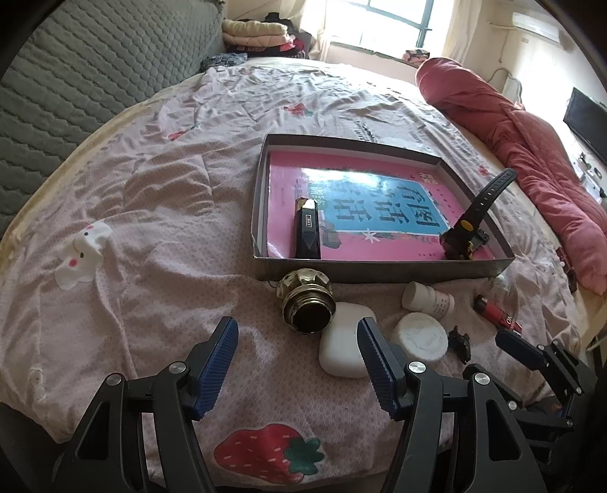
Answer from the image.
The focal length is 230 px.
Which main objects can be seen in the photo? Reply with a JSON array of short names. ["shallow box", "black strap", "black bar", "brass-coloured fitting", "white rounded case", "white round object", "small white bottle", "red lighter-like object", "patterned bedsheet", "red quilt", "robot grippers"]
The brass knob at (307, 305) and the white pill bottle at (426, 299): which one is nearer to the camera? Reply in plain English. Closer: the brass knob
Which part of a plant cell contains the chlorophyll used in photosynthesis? Chlorophyll is found in the chloroplasts.
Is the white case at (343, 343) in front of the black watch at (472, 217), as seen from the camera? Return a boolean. true
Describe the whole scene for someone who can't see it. A bed with a pale pink patterned sheet holds a shallow box and several small items, with black gripper parts in the foreground. A red quilt lies along the right side and a grey quilted headboard stands on the left. Behind the bed are folded textiles and a bright window with curtains.
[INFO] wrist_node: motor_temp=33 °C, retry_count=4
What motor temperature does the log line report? The log line reports a motor temperature of 33 °C.
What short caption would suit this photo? Robot gripper over a cluttered bed
